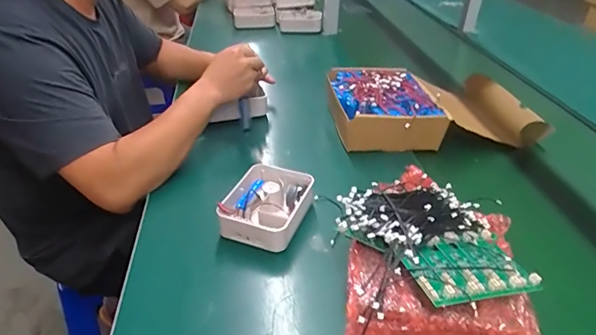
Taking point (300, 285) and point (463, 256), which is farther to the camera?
point (300, 285)

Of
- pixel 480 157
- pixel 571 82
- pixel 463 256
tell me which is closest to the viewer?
pixel 463 256

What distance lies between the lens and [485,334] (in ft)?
1.25

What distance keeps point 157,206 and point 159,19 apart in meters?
1.18

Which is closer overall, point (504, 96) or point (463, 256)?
point (463, 256)

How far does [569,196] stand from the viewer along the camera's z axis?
2.343 ft

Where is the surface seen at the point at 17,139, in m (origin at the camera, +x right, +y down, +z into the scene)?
(-0.394, -0.039, 0.588)

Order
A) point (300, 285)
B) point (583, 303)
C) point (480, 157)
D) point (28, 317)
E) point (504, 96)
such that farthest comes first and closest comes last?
point (28, 317) → point (504, 96) → point (480, 157) → point (583, 303) → point (300, 285)

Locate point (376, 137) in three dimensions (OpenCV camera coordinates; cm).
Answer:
(13.1, -5.0, 69.8)

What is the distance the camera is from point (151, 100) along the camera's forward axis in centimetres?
94.7

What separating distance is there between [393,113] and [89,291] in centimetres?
65.6

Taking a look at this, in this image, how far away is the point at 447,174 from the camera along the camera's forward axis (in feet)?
2.43

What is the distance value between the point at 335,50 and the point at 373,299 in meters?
0.97

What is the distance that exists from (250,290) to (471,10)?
1.11m

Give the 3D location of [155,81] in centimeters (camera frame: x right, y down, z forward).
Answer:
(-32.7, -19.7, 95.9)

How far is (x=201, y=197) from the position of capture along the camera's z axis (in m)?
0.61

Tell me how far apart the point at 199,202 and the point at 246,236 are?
0.367ft

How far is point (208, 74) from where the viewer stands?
0.70m

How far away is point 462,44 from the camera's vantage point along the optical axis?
4.225 feet

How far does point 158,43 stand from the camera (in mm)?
982

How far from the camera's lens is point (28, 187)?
2.299ft

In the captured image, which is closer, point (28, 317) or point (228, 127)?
point (228, 127)

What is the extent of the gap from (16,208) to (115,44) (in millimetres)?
343
